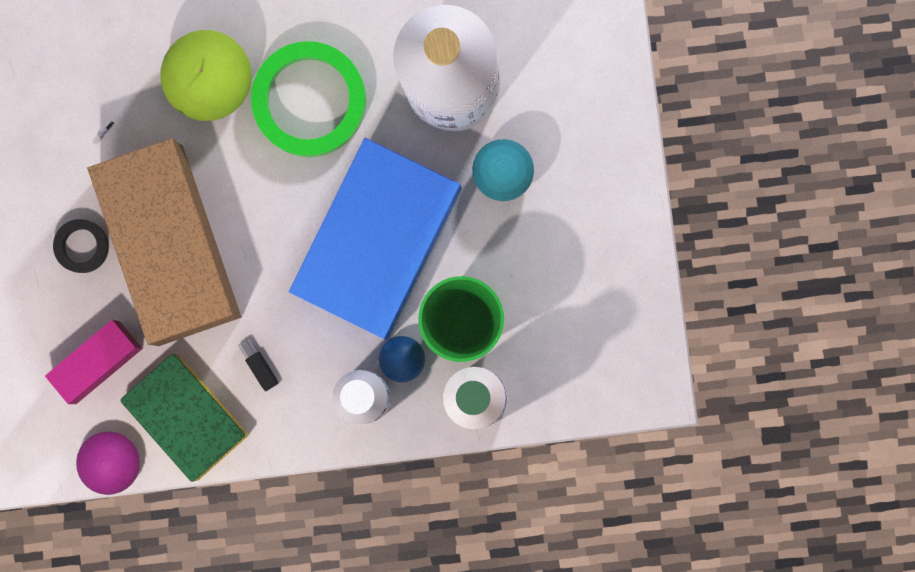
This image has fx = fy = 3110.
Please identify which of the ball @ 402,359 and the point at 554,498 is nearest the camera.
ball @ 402,359

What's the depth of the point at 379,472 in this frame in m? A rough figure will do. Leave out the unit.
3.5

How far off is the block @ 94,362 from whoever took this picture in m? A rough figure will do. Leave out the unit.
2.8

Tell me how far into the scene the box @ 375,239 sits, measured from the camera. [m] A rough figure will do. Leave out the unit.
2.8

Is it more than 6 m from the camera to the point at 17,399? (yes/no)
No.

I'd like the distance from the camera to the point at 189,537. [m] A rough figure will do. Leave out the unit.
3.5

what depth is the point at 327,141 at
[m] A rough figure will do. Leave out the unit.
2.9

